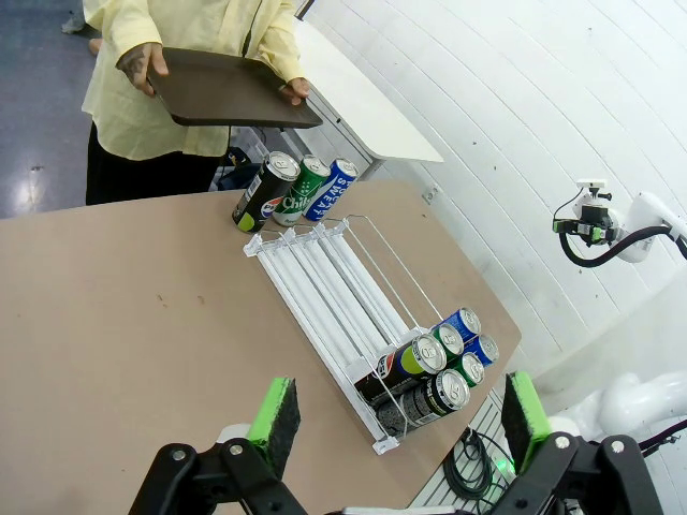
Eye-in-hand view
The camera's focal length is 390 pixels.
**Is the point at (115, 156) more remote from the camera than the point at (530, 396)?**
yes

**Give me the depth of the point at (648, 370).**
142.0 cm

**How long would a straight line from the point at (530, 396) to the point at (569, 105) be?**
191.7 cm

**depth of the point at (34, 454)**
26.2 cm

